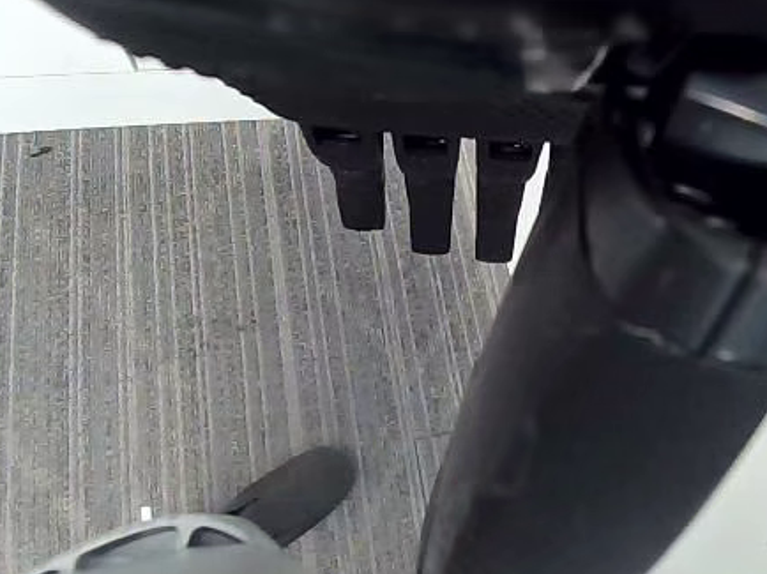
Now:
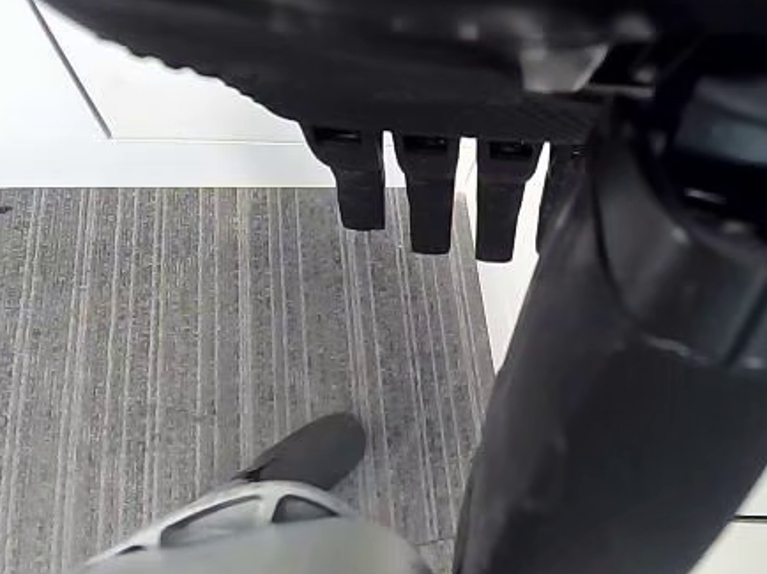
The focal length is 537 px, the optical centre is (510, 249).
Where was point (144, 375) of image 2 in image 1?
[188, 291]
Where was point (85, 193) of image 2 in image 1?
[118, 132]
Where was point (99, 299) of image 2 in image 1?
[141, 227]
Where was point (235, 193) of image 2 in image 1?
[256, 125]
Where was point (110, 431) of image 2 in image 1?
[163, 340]
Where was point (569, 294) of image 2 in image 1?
on the gripper
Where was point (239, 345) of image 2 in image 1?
[272, 261]
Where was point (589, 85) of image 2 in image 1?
on the gripper
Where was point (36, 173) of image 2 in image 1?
[72, 114]
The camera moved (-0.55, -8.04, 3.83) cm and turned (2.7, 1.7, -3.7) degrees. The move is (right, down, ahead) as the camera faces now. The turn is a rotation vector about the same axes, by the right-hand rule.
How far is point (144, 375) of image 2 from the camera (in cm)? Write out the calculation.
Match in image 1: (188, 291)
Lens distortion: small
With the camera's turn undone = (188, 291) rotated by (-2.7, -1.7, 3.7) degrees = (162, 296)
Parallax in y = 296 − 375 = -79 px
Pixels from centre = 296 − 249 = 47 px
Depth = (focal length × move down − pixels from centre × move ahead) ÷ parallax = (537 × (-8.04) − 47 × 3.83) ÷ (-79) = (-4317.48 − 180.01) ÷ (-79) = -4497.49 ÷ (-79) = 56.9 cm
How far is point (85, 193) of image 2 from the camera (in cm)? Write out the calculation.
Match in image 1: (118, 132)
Lens distortion: small
With the camera's turn undone = (118, 132) rotated by (-2.7, -1.7, 3.7) degrees = (105, 130)
Parallax in y = 130 − 193 = -63 px
Pixels from centre = 130 − 249 = -119 px
Depth = (focal length × move down − pixels from centre × move ahead) ÷ parallax = (537 × (-8.04) − (-119) × 3.83) ÷ (-63) = (-4317.48 − (-455.77)) ÷ (-63) = -3861.71 ÷ (-63) = 61.3 cm
